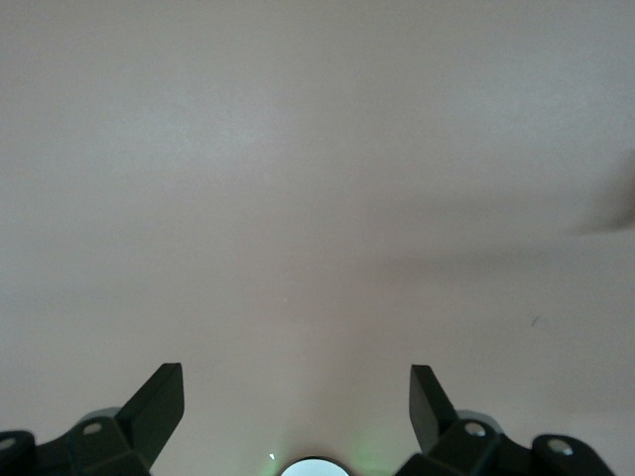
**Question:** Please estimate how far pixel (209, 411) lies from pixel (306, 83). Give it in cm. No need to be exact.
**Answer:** Approx. 58cm

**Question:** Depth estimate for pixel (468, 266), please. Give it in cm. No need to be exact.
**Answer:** Approx. 61cm

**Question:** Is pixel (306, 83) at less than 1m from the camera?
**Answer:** Yep

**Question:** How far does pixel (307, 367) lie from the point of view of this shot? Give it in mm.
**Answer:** Approx. 658mm

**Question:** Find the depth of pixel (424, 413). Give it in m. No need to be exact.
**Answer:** Approx. 0.13m

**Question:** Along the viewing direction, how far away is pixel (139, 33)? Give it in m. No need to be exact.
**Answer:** Approx. 0.56m

